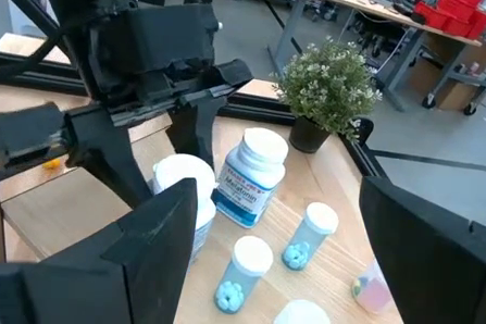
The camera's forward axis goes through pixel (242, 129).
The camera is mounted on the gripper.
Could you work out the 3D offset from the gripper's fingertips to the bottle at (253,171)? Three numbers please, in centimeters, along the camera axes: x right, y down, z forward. (-0.2, 1.5, 17.9)
